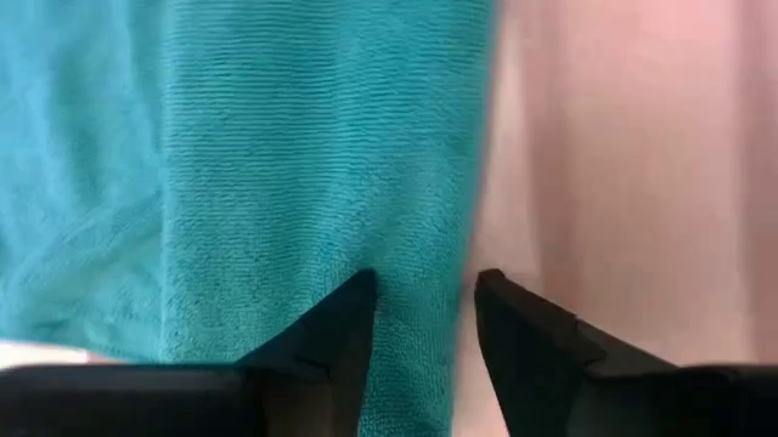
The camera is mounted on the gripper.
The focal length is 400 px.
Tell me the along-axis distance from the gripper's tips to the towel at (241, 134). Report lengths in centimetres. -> 0.8
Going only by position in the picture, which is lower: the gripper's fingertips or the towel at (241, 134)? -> the gripper's fingertips
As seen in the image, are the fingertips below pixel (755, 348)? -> no
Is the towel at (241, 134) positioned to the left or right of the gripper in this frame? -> left
